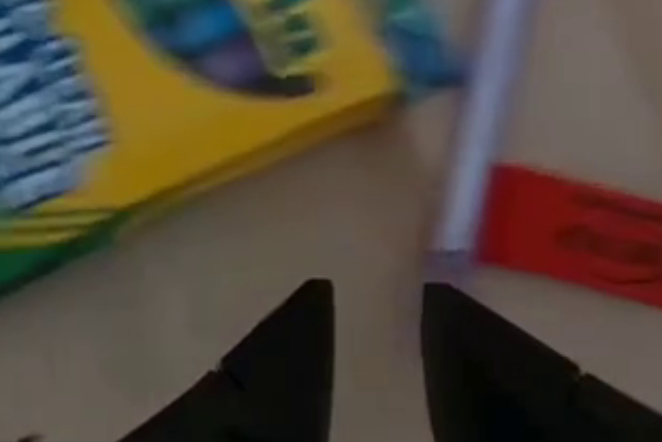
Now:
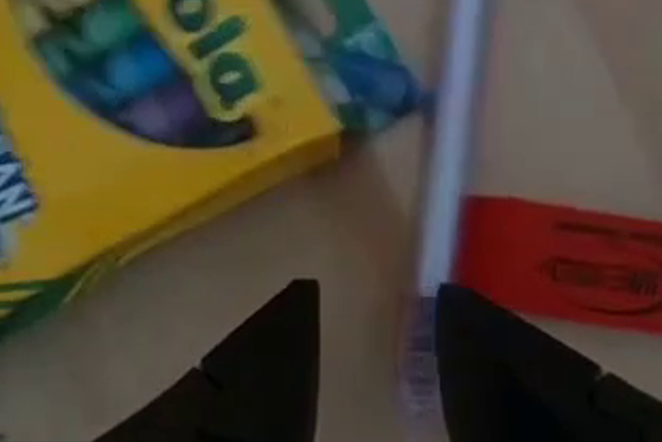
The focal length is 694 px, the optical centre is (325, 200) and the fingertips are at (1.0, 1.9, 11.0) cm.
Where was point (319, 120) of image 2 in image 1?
[372, 82]
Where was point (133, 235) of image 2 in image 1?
[196, 174]
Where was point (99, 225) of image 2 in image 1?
[165, 162]
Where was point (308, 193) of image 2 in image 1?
[351, 150]
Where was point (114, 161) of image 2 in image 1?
[180, 105]
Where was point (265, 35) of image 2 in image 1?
out of view
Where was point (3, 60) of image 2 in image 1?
[86, 5]
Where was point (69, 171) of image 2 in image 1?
[141, 111]
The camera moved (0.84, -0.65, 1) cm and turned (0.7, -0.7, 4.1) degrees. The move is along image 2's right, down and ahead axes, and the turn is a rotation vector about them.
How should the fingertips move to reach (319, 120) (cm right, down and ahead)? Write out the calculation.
Match in image 1: (372, 82)
Lens distortion: small
Corrected for the turn = (372, 82) rotated by (-0.7, 0.7, -4.1) degrees = (372, 87)
Shift in x = 372 − 319 = 53 px
Pixels from centre = 372 − 325 = 47 px
Depth = (focal length × move right − pixels from centre × move ahead) ÷ shift = (694 × 0.84 − 47 × 1) ÷ 53 = (582.96 − 47) ÷ 53 = 535.96 ÷ 53 = 10.1 cm
Right of the camera = (x − centre x) × depth ÷ focal length = (319 − 325) × 10.1 ÷ 694 = -0.1 cm
Down from the camera = (y − centre y) × depth ÷ focal length = (120 − 200) × 10.1 ÷ 694 = -1.2 cm
Offset = (right, down, depth) − fingertips = (-0.1, -1.2, 10.1) − (1.0, 1.9, 11.0) = (-1.1, -3.1, -0.9) cm
Between the fingers? no
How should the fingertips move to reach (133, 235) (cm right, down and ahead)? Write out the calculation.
Match in image 1: (196, 174)
Lens distortion: small
Corrected for the turn = (196, 174) rotated by (-0.7, 0.7, -4.1) degrees = (204, 191)
Shift in x = 204 − 133 = 71 px
Pixels from centre = 204 − 325 = -121 px
Depth = (focal length × move right − pixels from centre × move ahead) ÷ shift = (694 × 0.84 − (-121) × 1) ÷ 71 = (582.96 − (-121)) ÷ 71 = 703.96 ÷ 71 = 9.9 cm
Right of the camera = (x − centre x) × depth ÷ focal length = (133 − 325) × 9.9 ÷ 694 = -2.7 cm
Down from the camera = (y − centre y) × depth ÷ focal length = (235 − 200) × 9.9 ÷ 694 = 0.5 cm
Offset = (right, down, depth) − fingertips = (-2.7, 0.5, 9.9) − (1.0, 1.9, 11.0) = (-3.7, -1.4, -1.1) cm
Between the fingers? maybe
